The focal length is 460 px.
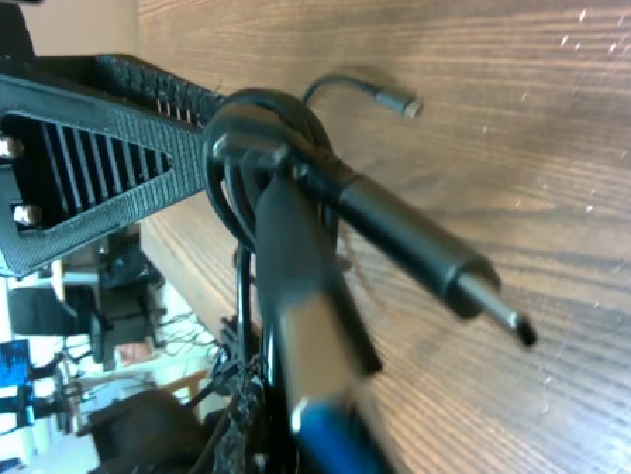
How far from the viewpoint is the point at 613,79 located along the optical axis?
18.7 cm

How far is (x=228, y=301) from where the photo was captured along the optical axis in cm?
52.6

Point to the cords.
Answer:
[259, 124]

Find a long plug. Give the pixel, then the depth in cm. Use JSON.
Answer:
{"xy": [416, 251], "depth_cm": 8.7}

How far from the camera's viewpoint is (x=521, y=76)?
0.217 meters

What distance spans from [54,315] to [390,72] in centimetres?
396.3

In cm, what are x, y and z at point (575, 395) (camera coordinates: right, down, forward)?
(11.8, 7.2, 21.1)

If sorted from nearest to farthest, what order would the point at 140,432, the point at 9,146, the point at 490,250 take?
the point at 9,146, the point at 490,250, the point at 140,432

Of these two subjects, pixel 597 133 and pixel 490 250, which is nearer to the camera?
pixel 597 133

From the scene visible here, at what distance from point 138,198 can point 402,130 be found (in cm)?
18.7

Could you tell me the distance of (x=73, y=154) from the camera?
0.437ft

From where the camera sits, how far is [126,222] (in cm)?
14.1

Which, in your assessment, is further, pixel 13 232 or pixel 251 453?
pixel 13 232

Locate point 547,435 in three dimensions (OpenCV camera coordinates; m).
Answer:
(0.112, 0.096, 0.224)

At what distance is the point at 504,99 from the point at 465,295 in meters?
0.175

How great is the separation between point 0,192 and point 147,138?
0.155 ft

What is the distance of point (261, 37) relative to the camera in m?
0.411

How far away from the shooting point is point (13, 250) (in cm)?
13.8

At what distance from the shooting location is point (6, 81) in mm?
122
